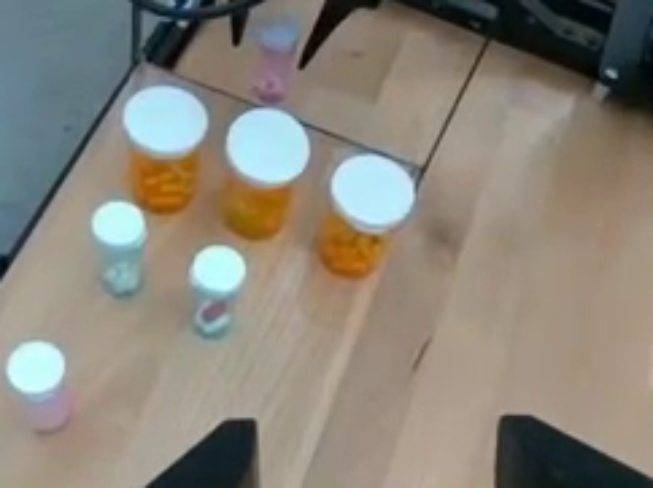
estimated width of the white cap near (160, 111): 4.4cm.
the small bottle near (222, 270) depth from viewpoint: 44.3cm.
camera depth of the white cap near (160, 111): 47.7cm.
